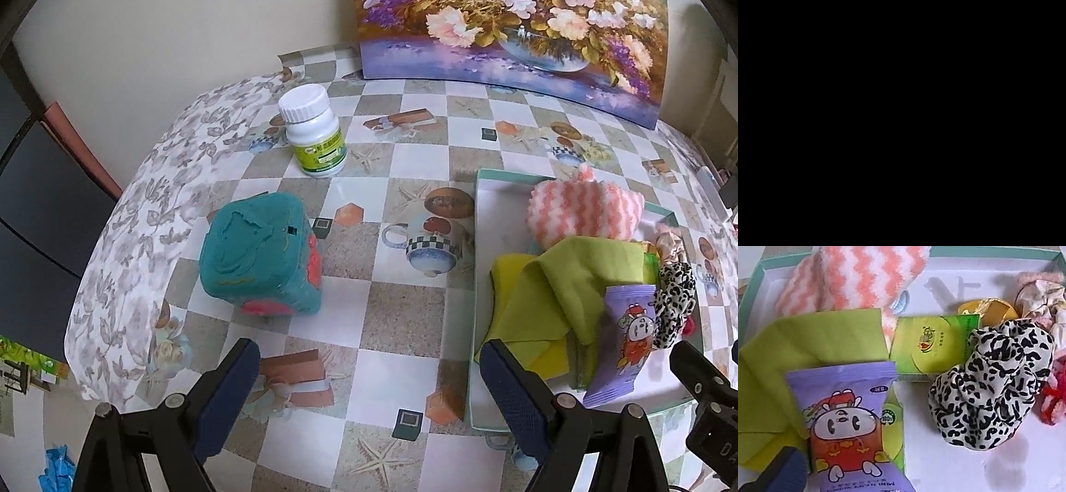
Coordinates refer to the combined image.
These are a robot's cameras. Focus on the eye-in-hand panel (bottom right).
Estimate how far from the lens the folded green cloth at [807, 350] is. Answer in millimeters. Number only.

184

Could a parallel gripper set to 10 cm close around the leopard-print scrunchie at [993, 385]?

Yep.

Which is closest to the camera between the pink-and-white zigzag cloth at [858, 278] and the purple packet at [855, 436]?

purple packet

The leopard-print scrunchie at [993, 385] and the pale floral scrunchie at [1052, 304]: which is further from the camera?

pale floral scrunchie

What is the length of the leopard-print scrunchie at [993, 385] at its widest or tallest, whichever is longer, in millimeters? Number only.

94

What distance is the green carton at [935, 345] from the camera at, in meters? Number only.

0.21

